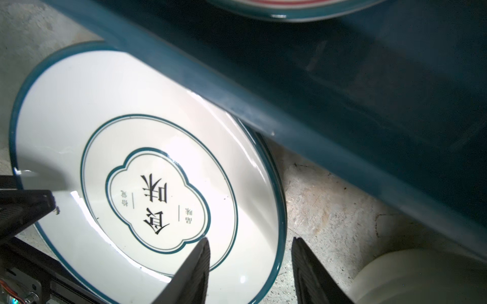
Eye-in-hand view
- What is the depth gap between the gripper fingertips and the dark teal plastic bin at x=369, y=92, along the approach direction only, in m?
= 0.041
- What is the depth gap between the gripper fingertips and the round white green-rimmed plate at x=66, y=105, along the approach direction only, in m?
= 0.053
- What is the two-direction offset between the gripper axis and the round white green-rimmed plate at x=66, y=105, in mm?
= left 121, up 61
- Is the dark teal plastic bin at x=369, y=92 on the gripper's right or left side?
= right
